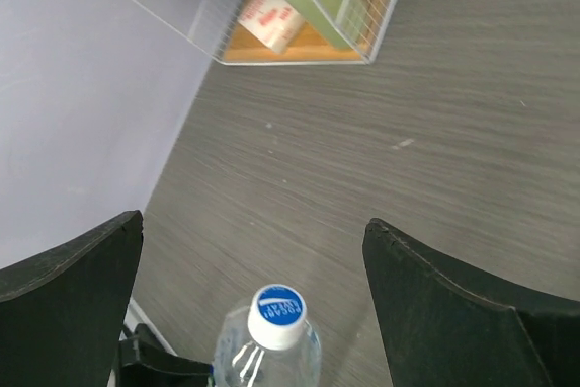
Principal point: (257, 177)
(1) Tell me the x, y, z offset in millimetres from the gripper's fingertips to the bottle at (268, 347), along camera axes x right, y up, z forward.
Solution: (9, -72, 60)
